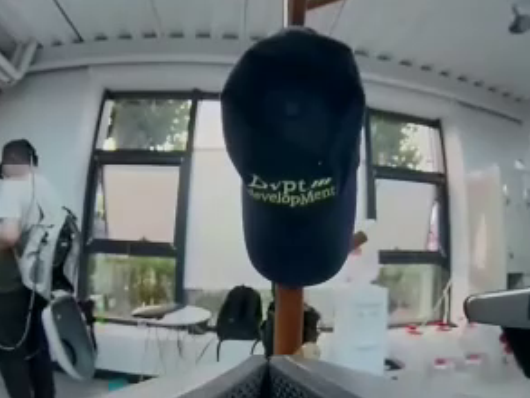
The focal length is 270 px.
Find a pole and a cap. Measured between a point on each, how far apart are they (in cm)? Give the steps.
Pole: at (290, 319), depth ≈ 29.5 cm
Cap: at (293, 152), depth ≈ 25.0 cm
Difference in the image plane ≈ 17.4 cm
Depth difference = 29.5 − 25.0 = 4.5 cm
Total distance = √(difference in the image plane² + depth difference²) = √(17.4² + 4.5²) = 18.0 cm
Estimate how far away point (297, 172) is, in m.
0.25
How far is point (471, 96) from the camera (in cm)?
225.5
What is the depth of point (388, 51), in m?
2.06
